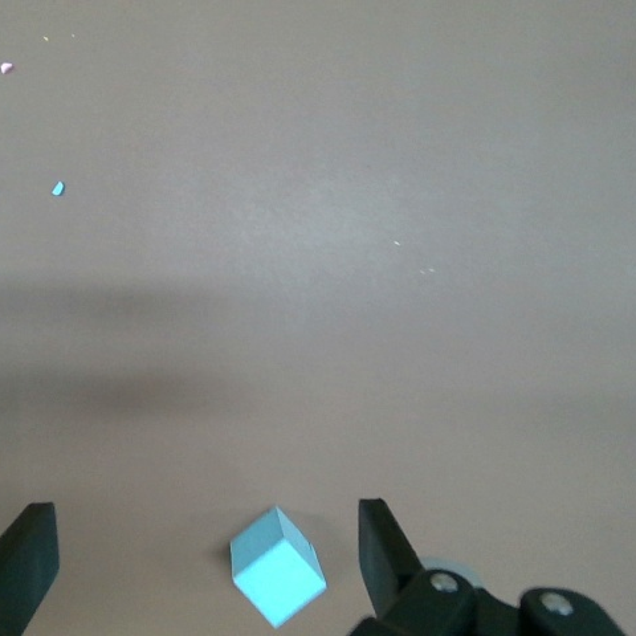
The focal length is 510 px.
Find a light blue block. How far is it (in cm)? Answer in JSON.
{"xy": [276, 570], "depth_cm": 43.3}
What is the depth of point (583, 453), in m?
0.497
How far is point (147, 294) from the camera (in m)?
0.463
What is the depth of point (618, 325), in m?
0.484
